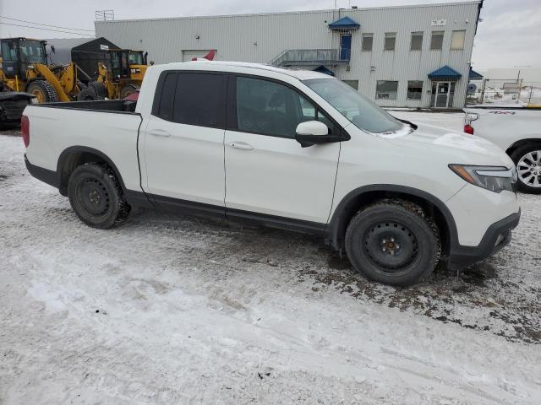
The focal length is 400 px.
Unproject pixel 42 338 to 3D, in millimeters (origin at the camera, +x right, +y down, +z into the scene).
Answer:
(-1603, 961, 2842)

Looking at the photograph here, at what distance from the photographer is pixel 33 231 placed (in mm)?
4785

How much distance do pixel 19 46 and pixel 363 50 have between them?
85.3 feet

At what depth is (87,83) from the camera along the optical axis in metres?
21.5

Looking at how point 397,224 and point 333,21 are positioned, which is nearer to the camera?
point 397,224

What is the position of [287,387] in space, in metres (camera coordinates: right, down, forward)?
(0.11, 1.13, 2.46)

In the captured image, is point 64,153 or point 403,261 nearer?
point 403,261

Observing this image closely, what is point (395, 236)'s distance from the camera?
11.7 ft

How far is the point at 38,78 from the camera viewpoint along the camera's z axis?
52.4ft

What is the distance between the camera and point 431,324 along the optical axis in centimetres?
311

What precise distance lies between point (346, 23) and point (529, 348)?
111 feet

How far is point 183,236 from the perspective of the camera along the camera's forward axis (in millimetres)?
4734

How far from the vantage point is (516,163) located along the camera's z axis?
21.6ft

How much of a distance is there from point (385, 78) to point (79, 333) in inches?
1372

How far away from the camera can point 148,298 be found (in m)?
3.39

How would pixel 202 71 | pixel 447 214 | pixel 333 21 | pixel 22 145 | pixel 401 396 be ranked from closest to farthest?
pixel 401 396, pixel 447 214, pixel 202 71, pixel 22 145, pixel 333 21

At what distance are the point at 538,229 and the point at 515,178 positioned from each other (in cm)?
193

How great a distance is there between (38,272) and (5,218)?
1.97 m

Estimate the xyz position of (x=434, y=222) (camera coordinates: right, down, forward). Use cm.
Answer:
(144, 17, 354)

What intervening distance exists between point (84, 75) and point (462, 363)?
23015mm

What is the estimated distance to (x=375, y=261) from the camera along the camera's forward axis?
12.0 ft

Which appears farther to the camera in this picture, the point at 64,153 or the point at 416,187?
the point at 64,153

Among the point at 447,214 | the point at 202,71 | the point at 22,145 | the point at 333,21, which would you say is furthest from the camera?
the point at 333,21
